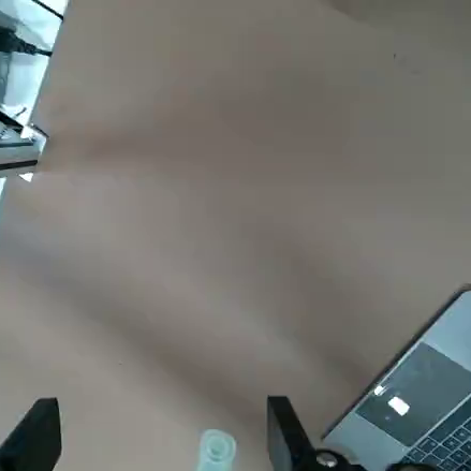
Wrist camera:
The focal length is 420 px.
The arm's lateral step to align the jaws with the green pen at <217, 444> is 2.0 centimetres right.
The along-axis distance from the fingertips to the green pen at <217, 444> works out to 1.0 centimetres.
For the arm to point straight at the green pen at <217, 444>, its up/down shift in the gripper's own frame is 2.2 centimetres down.
